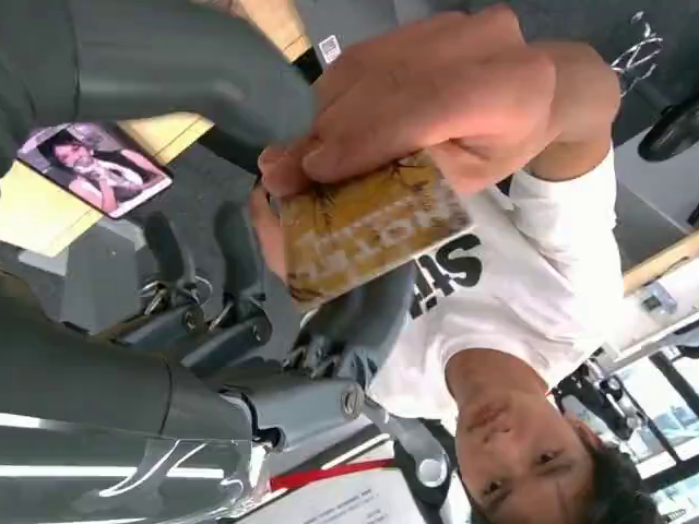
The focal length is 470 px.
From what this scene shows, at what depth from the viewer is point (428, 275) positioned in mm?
746

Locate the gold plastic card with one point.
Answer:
(369,224)

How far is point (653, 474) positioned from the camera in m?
6.187

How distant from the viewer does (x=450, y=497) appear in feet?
4.785

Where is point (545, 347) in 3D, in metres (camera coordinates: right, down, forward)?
(0.284, 0.125, 0.706)

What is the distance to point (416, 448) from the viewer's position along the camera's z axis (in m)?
1.516

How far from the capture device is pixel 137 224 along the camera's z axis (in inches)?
58.32

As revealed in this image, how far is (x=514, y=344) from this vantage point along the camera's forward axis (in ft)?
2.309

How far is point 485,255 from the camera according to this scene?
71.9cm

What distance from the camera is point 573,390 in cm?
335.3
